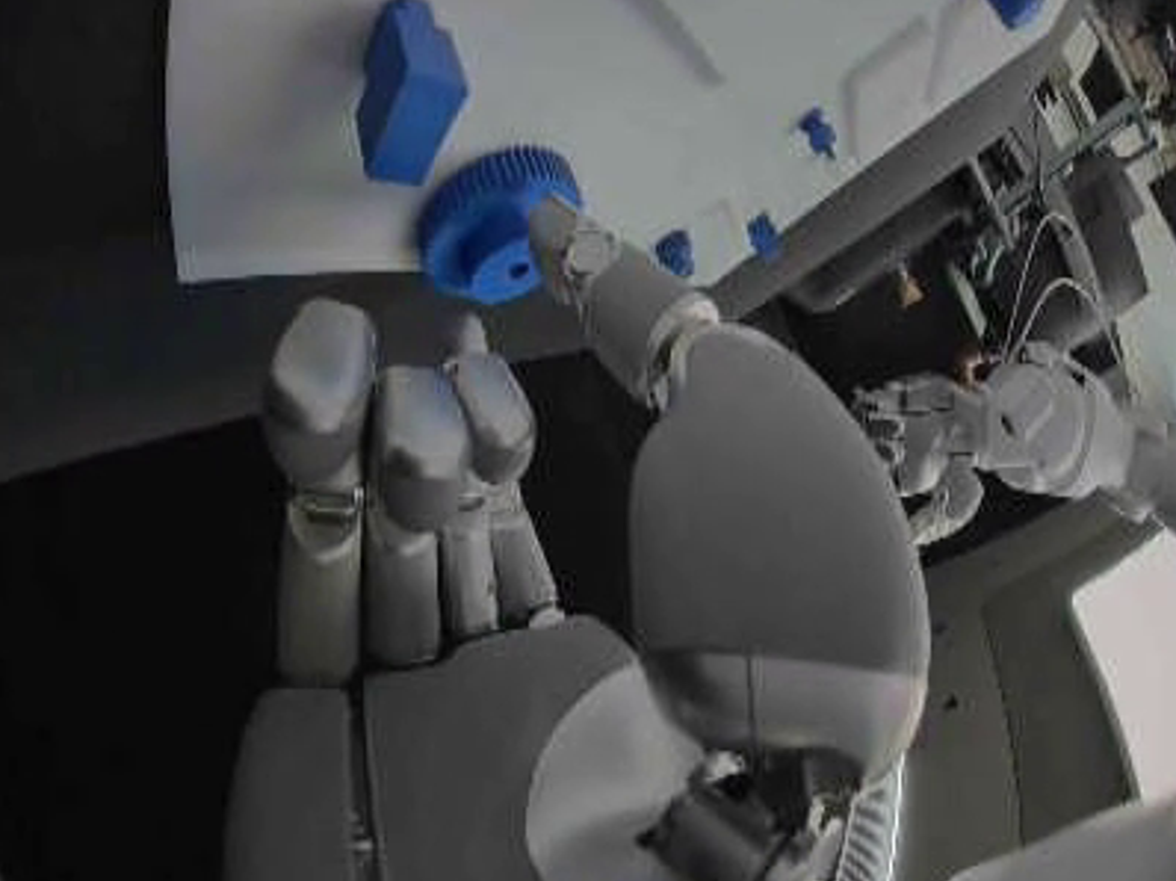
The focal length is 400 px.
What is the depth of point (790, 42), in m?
0.108
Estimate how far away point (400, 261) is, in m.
0.135
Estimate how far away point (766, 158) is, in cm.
18.5
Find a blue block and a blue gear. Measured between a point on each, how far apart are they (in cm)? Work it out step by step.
Blue block: pixel (415, 84), depth ~ 5.4 cm
Blue gear: pixel (474, 243), depth ~ 12.0 cm
Gap across the image ~ 0.5 cm
Depth gap = 12.0 - 5.4 = 6.6 cm
Straight-line distance = sqrt(gap across the image**2 + depth gap**2) = sqrt(0.5**2 + 6.6**2) = 6.6 cm
